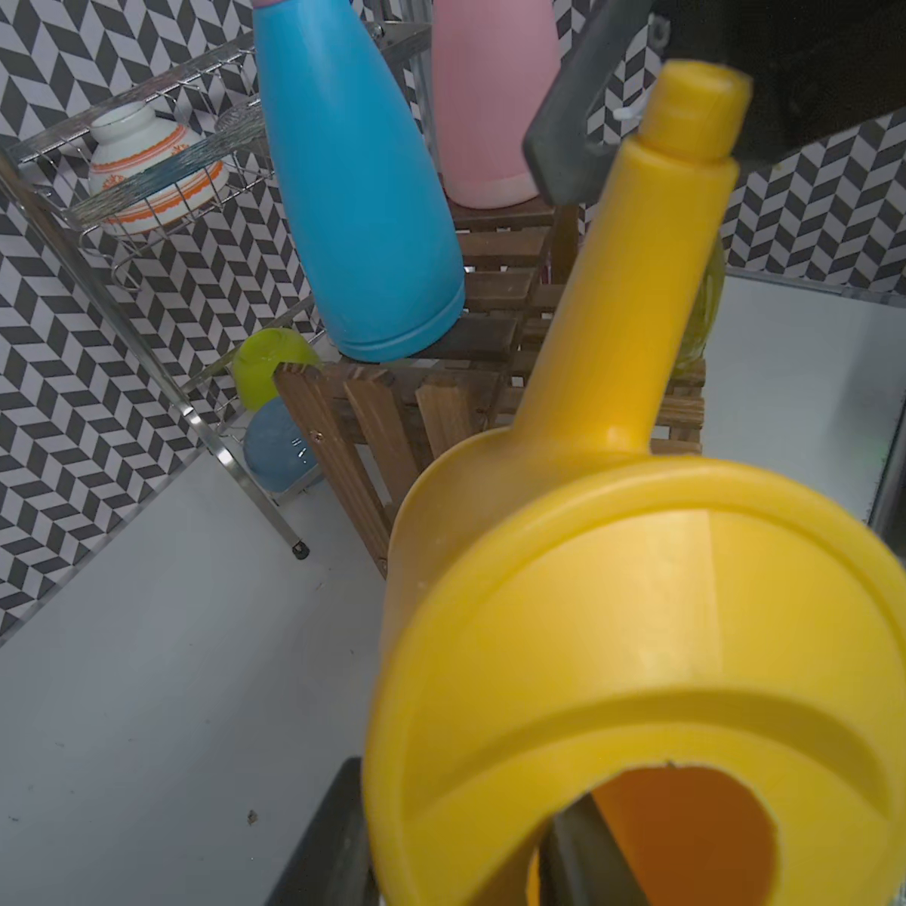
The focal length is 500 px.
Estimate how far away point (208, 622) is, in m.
0.514
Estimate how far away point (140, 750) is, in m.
0.454
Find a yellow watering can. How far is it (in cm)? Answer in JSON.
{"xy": [659, 636], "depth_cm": 7.0}
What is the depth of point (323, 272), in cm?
25.1
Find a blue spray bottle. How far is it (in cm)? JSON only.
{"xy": [367, 209], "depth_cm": 23.0}
